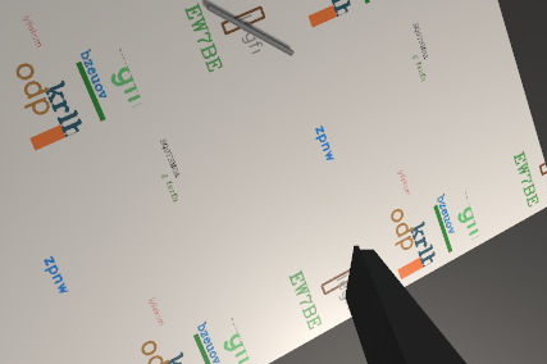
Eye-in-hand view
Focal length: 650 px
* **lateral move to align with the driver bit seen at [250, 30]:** right by 2 in
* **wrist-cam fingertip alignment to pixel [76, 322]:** left by 2 in; down by 8 in
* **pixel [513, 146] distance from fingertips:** 16 in
